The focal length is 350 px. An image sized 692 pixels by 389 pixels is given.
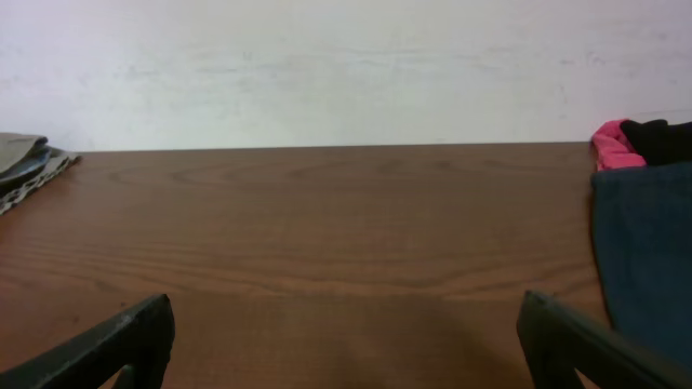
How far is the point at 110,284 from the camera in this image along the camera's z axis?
36.3 centimetres

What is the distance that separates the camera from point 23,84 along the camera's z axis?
2.034 feet

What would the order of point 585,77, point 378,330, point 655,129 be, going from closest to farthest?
point 378,330
point 655,129
point 585,77

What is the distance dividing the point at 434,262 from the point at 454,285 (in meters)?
0.035

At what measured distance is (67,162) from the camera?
0.625 m

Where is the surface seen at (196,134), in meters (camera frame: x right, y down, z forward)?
(-0.261, -0.104, 0.623)

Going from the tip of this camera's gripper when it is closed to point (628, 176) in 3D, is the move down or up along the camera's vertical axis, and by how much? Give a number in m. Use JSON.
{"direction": "up", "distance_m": 0.053}

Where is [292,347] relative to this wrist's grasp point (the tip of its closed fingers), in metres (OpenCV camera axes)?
(-0.041, 0.090, 0.188)

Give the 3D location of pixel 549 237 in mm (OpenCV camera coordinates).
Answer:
(219, 47, 369)

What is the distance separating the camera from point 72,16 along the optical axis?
54.3 cm

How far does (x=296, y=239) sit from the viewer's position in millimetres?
404

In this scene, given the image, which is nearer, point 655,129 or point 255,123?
point 655,129

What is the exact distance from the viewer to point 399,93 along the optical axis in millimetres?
532

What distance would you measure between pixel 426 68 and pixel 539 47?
0.490ft

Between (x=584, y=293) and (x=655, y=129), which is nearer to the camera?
(x=584, y=293)

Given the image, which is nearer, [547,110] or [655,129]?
[655,129]

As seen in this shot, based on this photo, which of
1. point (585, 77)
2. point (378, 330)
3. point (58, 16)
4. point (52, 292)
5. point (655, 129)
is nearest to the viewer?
point (378, 330)

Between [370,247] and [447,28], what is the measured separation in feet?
1.048

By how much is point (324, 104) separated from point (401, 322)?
37.2 centimetres

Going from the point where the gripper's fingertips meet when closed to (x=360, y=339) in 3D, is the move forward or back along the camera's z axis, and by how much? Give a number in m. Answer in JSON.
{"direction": "forward", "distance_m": 0.189}

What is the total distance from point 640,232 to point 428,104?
0.306m

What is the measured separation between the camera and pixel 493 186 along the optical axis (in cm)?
45.9

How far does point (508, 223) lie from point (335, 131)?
0.998 ft

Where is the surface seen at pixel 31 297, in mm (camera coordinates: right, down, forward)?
(-317, 107, 355)

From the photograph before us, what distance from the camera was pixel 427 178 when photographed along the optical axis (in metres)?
0.493

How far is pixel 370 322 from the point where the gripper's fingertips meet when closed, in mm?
217

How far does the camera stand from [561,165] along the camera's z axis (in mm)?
486
